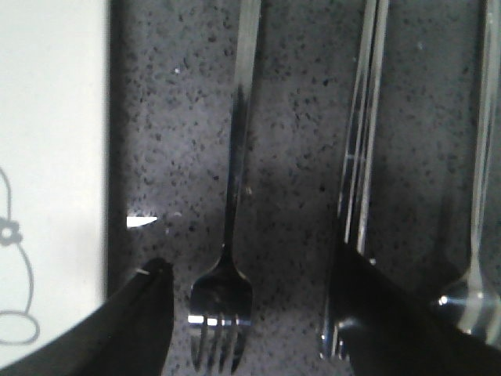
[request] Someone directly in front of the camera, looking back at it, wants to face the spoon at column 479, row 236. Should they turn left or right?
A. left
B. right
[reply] A.
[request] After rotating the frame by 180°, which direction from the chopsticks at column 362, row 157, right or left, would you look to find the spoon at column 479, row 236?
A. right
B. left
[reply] B.
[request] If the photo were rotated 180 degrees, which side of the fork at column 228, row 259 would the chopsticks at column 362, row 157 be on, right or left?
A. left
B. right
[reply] A.
